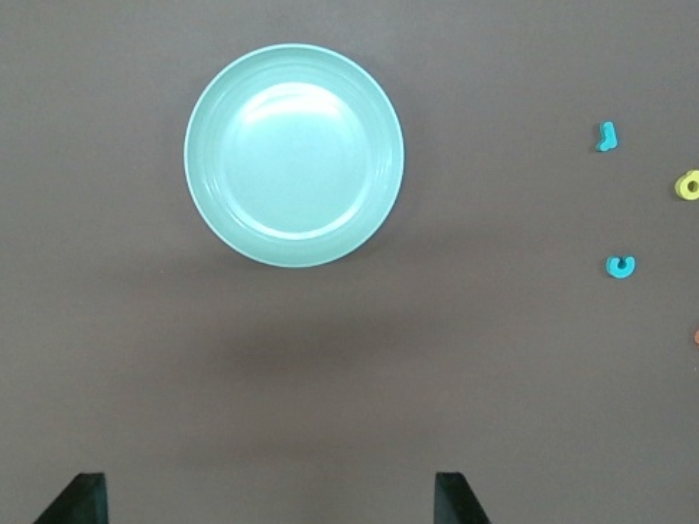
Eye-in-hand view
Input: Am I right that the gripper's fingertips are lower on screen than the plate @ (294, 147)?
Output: Yes.
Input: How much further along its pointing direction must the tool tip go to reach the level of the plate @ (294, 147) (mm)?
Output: Estimated 364 millimeters.
